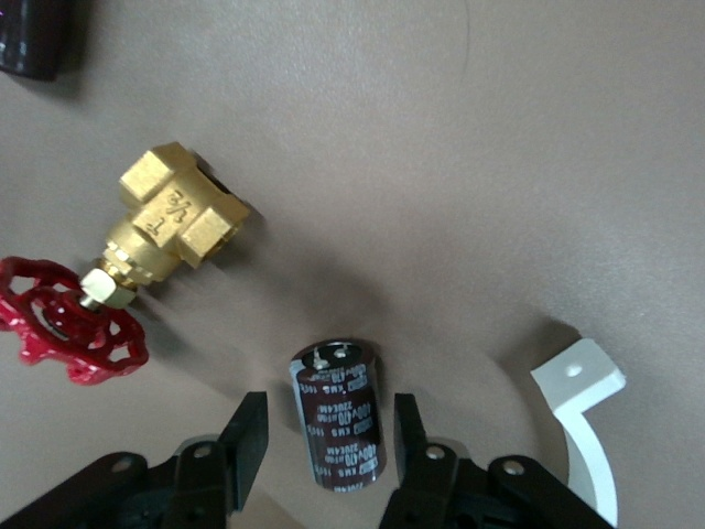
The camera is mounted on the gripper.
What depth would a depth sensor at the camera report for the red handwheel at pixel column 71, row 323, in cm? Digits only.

13.1

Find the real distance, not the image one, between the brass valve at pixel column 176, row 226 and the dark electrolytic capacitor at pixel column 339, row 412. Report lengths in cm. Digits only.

7.9

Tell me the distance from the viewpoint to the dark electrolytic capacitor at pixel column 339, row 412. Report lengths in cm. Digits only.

14.0

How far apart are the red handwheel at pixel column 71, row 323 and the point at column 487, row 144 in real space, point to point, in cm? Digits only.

14.5

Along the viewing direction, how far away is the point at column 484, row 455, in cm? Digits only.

17.5

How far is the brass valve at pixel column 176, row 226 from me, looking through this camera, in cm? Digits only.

13.1

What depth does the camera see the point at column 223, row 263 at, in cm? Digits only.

15.8

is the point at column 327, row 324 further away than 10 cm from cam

yes

